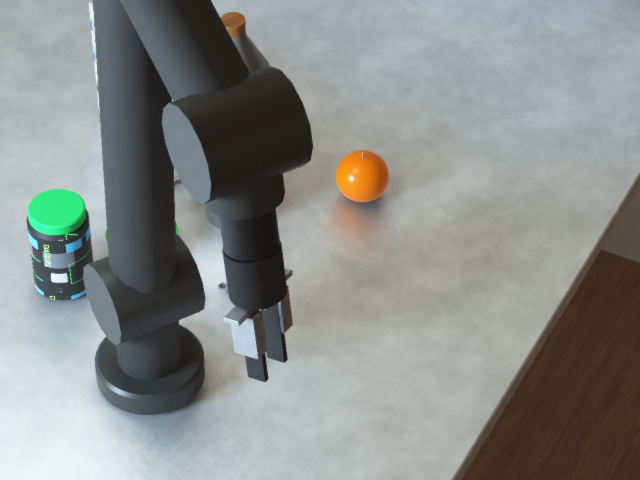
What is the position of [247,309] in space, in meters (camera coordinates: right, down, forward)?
(-0.070, 0.068, 2.032)

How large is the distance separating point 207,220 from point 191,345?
25.3 cm

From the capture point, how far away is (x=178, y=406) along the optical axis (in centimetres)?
245.7

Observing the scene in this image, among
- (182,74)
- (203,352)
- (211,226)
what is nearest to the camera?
(182,74)

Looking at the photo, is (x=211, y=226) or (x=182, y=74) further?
(x=211, y=226)

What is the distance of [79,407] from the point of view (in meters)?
2.465

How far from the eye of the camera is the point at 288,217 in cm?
269.7

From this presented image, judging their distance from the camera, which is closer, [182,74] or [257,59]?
[182,74]

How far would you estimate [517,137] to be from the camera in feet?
9.217

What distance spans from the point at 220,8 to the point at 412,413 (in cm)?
80.5

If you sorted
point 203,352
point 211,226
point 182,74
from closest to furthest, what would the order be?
point 182,74, point 203,352, point 211,226

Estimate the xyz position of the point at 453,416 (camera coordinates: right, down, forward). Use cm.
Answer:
(15.7, 20.7, 245.7)

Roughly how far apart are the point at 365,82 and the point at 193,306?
0.621 m

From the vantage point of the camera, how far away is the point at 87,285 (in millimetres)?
2401

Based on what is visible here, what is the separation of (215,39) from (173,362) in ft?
1.990

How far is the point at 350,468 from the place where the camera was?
240.1 centimetres

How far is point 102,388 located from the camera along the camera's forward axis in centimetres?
246.2

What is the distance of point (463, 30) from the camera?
2972mm

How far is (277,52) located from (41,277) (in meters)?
0.559

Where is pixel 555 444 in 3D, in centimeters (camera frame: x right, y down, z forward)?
(36.5, 31.7, 324.5)

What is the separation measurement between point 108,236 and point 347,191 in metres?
0.464

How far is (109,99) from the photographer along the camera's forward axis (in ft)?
7.015
